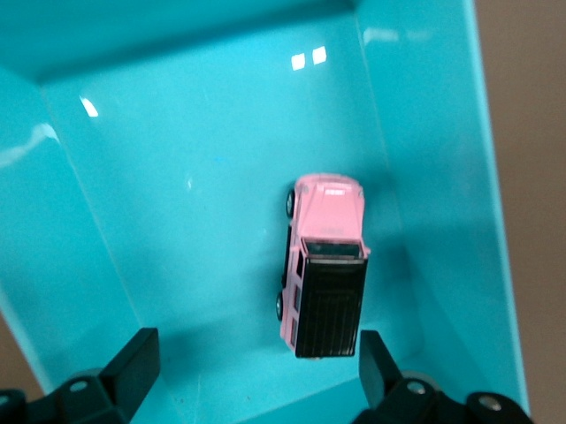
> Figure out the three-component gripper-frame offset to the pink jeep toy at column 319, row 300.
Right by 2.9 cm, then up by 1.1 cm, then forward by 1.8 cm.
